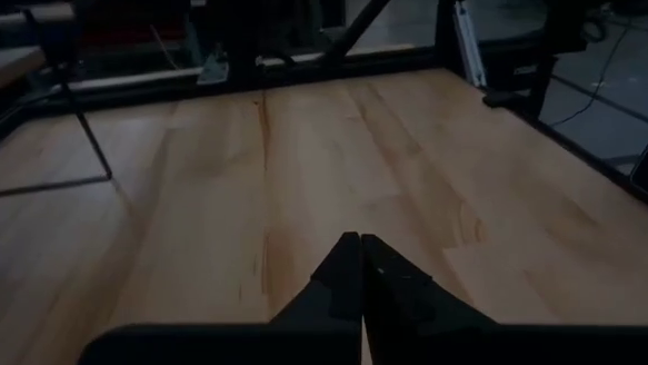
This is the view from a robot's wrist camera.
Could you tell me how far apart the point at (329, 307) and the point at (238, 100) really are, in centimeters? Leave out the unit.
56.8
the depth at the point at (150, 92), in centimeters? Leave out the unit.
60.4
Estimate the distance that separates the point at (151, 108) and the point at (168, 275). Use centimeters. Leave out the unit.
39.4
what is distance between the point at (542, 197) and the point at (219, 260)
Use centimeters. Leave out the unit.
29.5
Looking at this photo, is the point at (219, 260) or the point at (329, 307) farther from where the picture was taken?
point at (219, 260)
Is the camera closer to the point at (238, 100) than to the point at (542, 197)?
Nope
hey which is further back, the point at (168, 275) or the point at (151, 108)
point at (151, 108)
